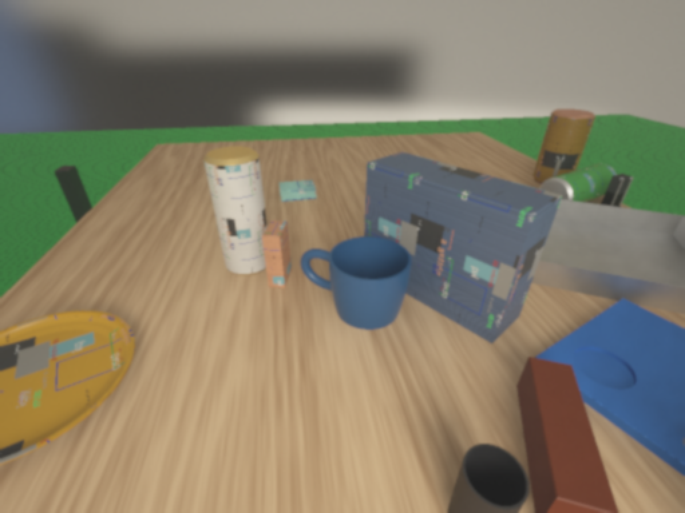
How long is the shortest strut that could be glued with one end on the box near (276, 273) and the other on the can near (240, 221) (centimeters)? approximately 0.9 cm
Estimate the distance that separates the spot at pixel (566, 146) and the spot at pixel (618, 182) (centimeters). approximately 13.0 cm
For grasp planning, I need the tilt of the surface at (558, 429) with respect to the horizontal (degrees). approximately 0 deg
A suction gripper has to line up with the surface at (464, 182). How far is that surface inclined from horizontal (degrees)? approximately 0 deg
